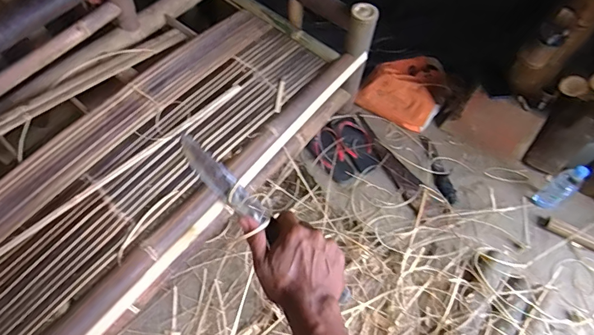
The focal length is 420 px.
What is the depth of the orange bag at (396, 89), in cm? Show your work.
Edge pixels: (369, 74), (439, 109)
True size ≈ 29.4 cm
Size in pixels = √((439 - 369)² + (109 - 74)²) = 78 px
Depth = focal length · true size / size in pixels = 420 · 29.4 / 78 = 158.3 cm
